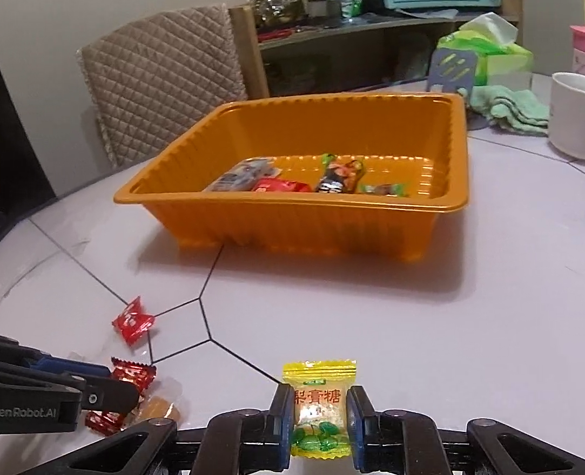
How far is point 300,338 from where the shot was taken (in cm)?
25.2

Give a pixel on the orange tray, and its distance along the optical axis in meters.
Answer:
(451, 152), 0.273 meters

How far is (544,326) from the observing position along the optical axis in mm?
218

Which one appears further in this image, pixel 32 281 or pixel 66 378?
pixel 32 281

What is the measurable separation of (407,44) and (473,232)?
114.2cm

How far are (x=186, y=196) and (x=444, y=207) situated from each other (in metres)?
0.179

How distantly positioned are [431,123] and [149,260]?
0.303m

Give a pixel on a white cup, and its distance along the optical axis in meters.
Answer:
(583, 114), 0.330 meters

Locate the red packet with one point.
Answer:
[135,373]

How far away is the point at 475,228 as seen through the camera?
0.307 metres

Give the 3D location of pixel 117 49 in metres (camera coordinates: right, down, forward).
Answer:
(-0.483, -0.532, 0.961)

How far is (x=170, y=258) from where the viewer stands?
1.152 feet

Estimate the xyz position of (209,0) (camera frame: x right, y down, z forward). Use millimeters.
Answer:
(-278, -783, 1141)

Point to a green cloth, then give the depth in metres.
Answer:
(510, 106), 0.424 metres

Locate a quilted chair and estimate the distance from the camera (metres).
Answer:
[165, 71], 1.029 metres

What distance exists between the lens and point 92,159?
4.297 ft

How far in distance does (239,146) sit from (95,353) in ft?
0.939

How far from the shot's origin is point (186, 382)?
240mm

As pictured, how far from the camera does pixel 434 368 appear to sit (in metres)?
0.214

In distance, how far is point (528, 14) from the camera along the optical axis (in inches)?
40.41

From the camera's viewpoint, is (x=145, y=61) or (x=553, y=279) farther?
(x=145, y=61)

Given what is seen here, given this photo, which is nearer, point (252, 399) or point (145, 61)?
point (252, 399)
